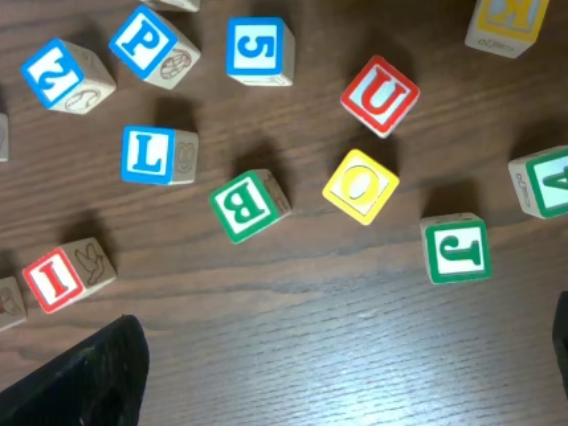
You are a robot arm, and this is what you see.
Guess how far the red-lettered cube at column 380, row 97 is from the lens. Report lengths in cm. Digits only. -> 21.8
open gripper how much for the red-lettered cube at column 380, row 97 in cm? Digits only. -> 3.2
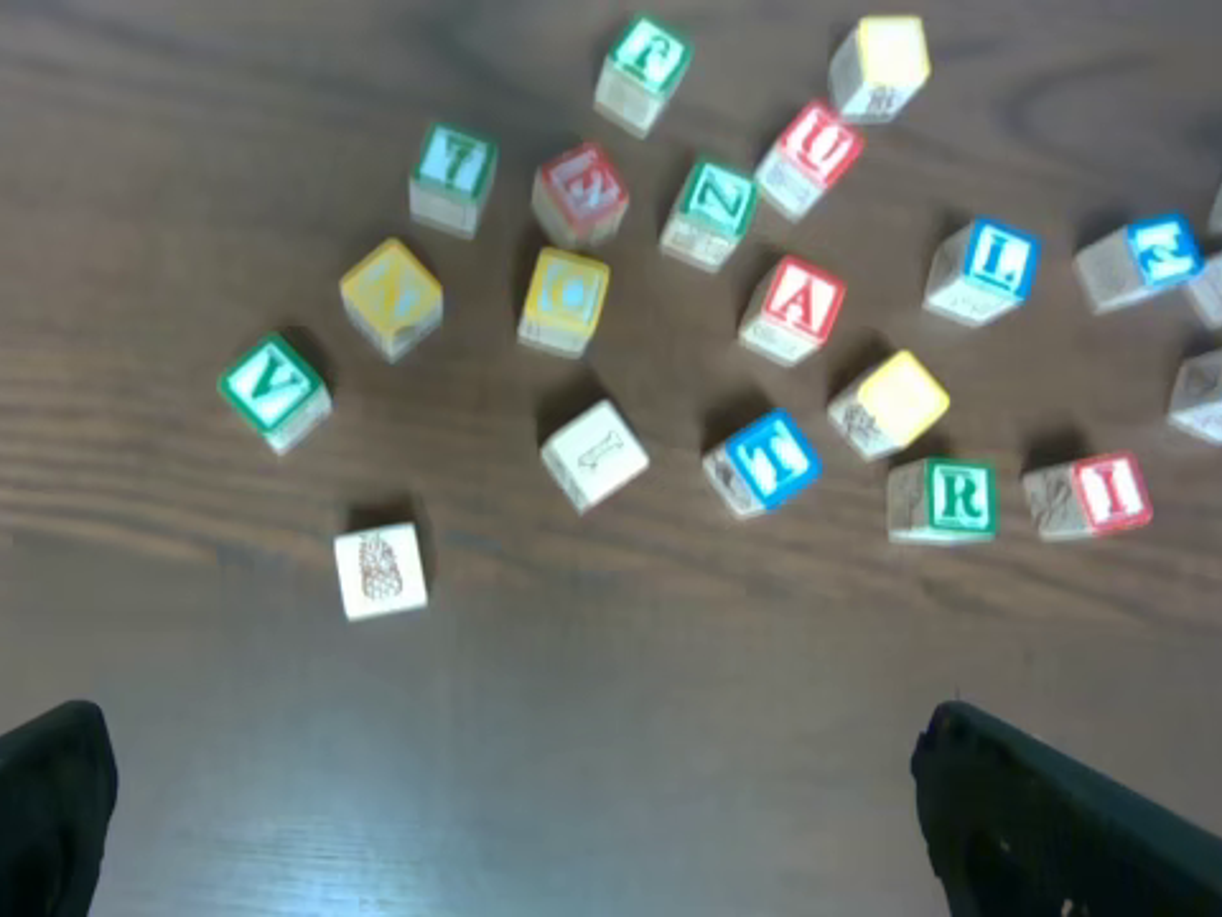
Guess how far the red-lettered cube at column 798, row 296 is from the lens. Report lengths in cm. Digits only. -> 34.4
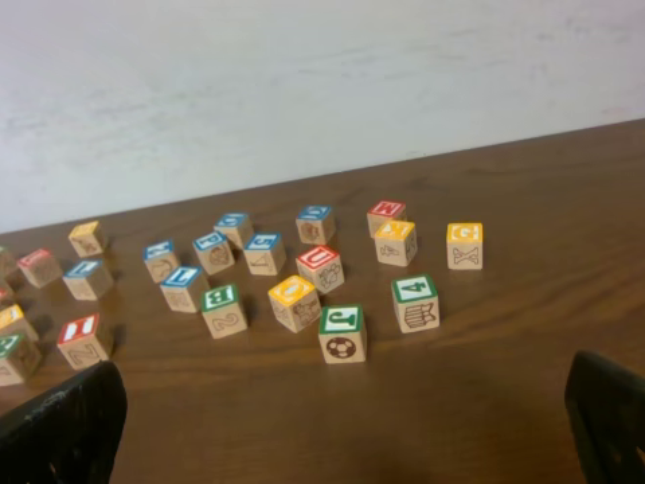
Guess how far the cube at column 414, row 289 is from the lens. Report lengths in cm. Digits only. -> 33.1
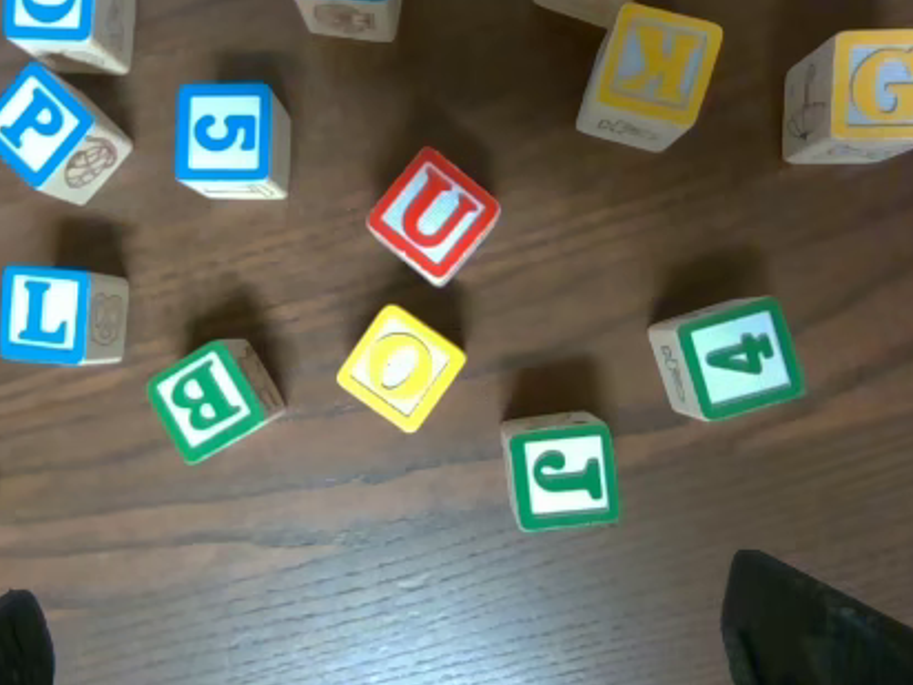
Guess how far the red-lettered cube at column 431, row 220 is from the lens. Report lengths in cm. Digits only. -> 21.7
